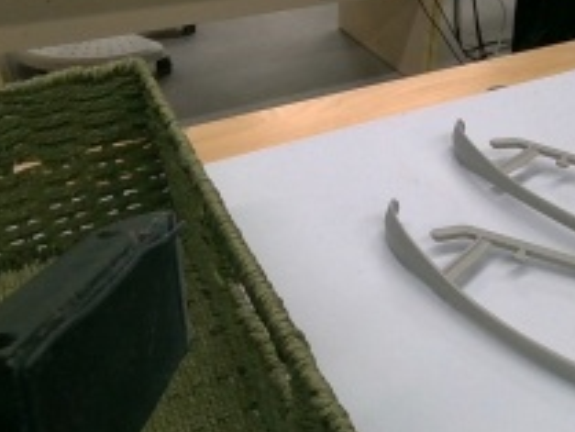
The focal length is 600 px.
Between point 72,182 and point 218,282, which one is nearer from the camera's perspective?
point 218,282

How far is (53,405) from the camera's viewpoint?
68 mm

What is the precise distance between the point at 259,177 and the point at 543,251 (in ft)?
0.699

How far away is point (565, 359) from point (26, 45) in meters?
1.342

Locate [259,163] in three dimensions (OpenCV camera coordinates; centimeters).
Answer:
(-1.9, -4.1, 47.1)

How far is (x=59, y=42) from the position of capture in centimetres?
138.5

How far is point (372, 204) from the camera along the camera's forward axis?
42.6 centimetres

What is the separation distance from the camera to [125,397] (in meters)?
0.082

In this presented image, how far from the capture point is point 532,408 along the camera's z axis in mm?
289

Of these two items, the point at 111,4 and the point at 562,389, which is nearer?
the point at 562,389

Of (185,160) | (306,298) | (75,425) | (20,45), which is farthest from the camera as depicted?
(20,45)

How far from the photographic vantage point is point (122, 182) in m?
0.385

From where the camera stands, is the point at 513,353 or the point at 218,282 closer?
the point at 218,282

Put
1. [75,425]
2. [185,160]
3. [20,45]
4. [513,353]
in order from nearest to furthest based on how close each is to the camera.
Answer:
[75,425], [185,160], [513,353], [20,45]

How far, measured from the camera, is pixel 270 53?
2.042 metres

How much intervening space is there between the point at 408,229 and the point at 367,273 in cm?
5.3

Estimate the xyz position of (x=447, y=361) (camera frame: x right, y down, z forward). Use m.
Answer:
(0.086, 0.079, 0.315)

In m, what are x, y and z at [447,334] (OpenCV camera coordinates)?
(0.090, 0.067, 0.329)

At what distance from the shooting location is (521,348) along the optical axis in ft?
1.030

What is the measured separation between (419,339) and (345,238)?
9.6cm

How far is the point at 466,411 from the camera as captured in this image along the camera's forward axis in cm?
29.0

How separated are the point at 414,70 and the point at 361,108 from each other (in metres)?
1.387

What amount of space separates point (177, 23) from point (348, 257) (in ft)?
4.040
